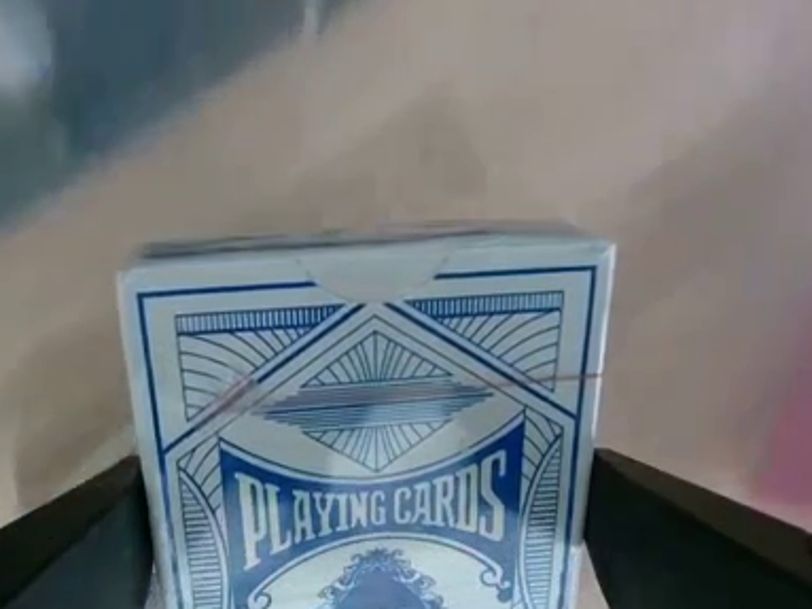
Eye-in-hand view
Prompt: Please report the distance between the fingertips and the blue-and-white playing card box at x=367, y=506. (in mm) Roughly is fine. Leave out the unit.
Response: 14

